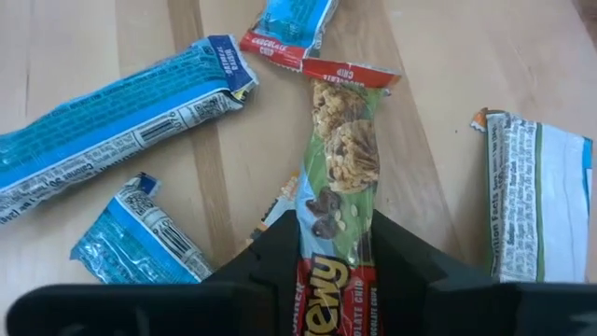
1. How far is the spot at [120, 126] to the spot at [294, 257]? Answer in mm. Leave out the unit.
91
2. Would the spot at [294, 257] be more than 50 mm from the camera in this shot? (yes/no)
yes
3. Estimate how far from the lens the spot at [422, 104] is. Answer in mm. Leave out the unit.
136
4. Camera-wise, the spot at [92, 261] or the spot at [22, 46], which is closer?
spot at [92, 261]
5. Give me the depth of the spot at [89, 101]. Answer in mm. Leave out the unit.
119
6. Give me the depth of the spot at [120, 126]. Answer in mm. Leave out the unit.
120
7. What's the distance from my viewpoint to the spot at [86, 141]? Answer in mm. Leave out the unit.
117
